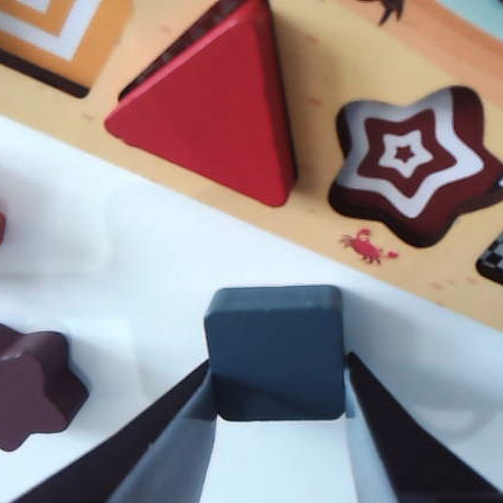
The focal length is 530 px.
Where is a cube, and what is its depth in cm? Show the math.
Location: (277, 348)
Edge pixels: (209, 356), (344, 352)
Apparent size = √((344 − 209)² + (356 − 352)²) = 135 px
Actual size ≈ 3.1 cm
Depth = focal length × actual size ÷ apparent size = 530 × 3.1 ÷ 135 = 12.2 cm
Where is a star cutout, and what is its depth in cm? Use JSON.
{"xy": [416, 159], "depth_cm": 10.0}
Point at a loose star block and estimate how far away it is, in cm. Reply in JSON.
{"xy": [11, 378], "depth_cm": 12.7}
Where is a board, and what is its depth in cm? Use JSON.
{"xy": [316, 175], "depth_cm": 10.2}
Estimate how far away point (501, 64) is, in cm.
8.2
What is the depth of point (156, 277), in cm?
12.6
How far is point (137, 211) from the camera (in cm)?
11.8
